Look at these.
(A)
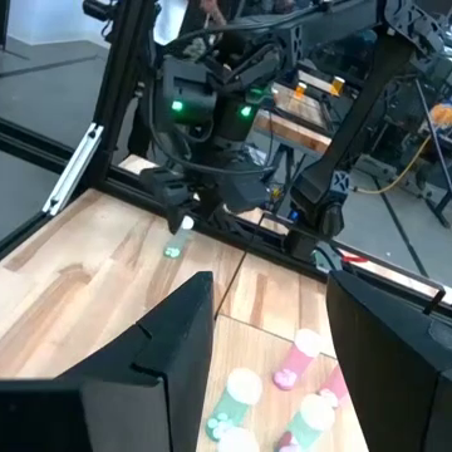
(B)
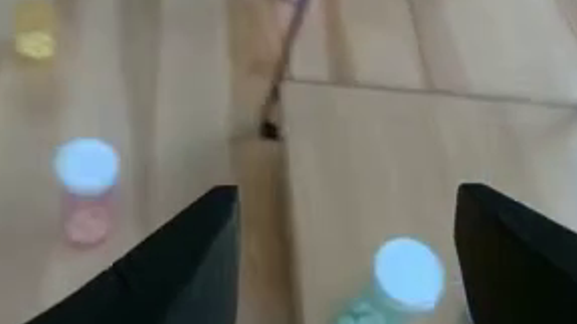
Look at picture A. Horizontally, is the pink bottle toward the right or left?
right
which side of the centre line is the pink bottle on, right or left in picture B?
left
